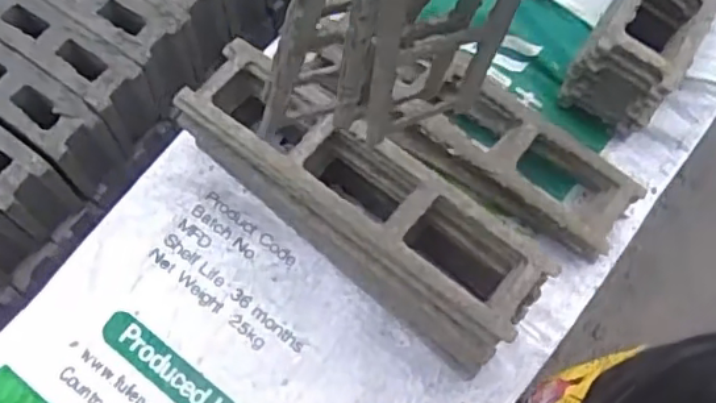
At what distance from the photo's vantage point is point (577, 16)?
92.3 cm

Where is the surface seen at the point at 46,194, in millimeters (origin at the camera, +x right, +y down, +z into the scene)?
(-506, -12, 1217)

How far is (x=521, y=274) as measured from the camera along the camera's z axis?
0.663 meters

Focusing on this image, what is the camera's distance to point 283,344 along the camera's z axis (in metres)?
0.771

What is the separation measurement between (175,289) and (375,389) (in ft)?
0.763

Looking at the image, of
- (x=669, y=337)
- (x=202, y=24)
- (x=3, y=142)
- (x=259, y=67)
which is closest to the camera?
(x=259, y=67)

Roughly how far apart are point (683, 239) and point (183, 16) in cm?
109.0

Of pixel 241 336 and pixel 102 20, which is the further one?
pixel 102 20

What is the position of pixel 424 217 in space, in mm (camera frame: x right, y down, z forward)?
(63, 16, 711)

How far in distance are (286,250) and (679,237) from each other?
3.484ft

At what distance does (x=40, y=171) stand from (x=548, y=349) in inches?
32.18

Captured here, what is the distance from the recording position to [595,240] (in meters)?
0.755

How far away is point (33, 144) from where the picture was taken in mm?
1163

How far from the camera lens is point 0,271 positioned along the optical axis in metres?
1.258

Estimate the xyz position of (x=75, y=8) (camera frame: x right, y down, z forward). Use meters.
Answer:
(-0.472, -0.322, 1.251)

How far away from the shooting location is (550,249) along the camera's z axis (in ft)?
2.659

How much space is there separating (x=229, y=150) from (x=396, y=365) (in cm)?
27.2

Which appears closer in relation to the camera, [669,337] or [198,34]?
[198,34]

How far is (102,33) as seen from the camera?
123.7 centimetres

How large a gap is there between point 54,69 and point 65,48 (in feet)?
0.132

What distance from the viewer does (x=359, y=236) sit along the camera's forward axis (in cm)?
68.3

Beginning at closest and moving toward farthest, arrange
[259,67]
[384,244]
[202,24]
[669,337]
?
[384,244] → [259,67] → [202,24] → [669,337]

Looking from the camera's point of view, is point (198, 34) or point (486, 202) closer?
point (486, 202)
